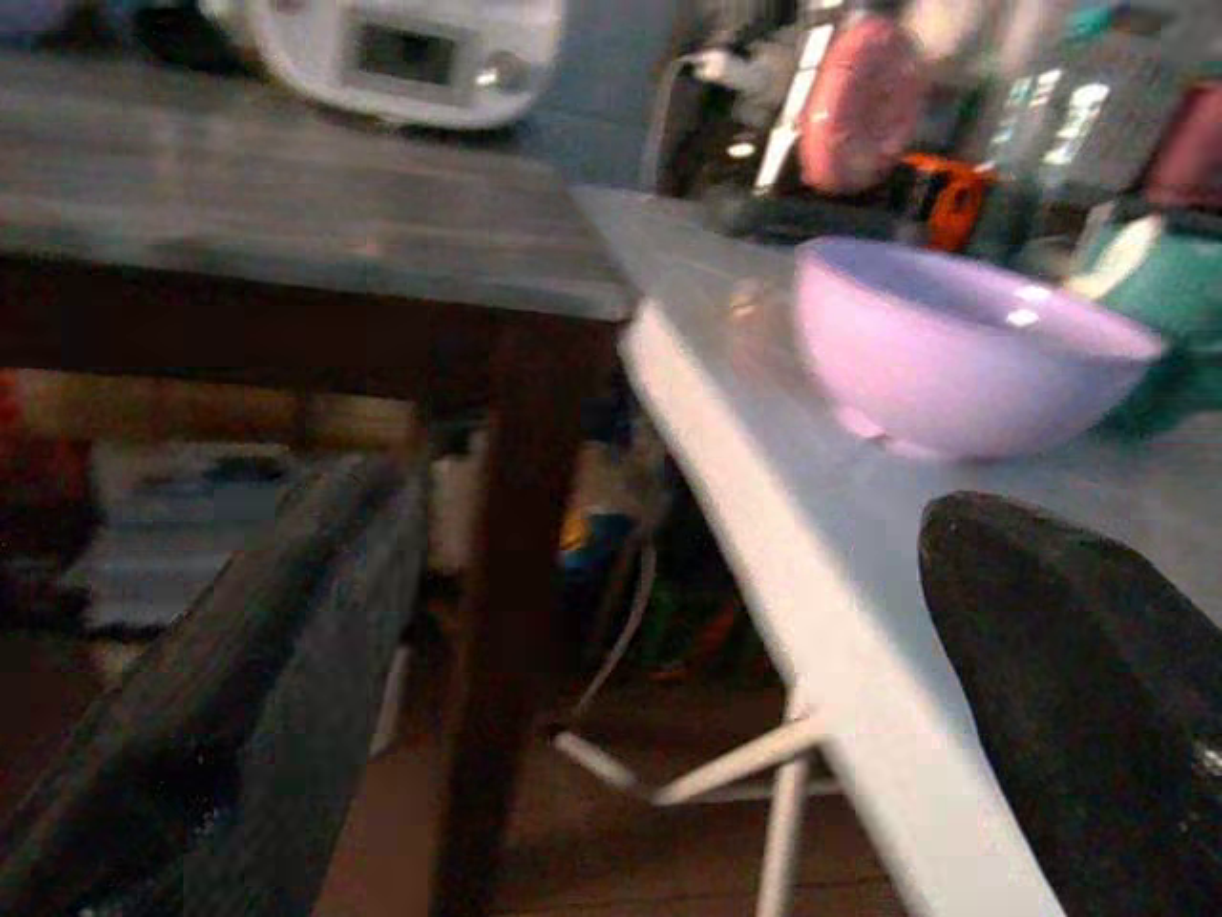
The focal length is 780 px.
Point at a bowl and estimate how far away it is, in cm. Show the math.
Position in the image: (965, 344)
Edge pixels: (795, 328), (1126, 394)
Size in the image = sqrt((1126 - 795)^2 + (394 - 328)^2) = 338 px
Real size ≈ 12.3 cm
Distance = focal length * real size / size in the image = 780 * 12.3 / 338 = 28.4 cm
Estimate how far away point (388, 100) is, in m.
0.691
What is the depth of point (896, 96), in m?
0.690
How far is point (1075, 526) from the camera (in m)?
0.084
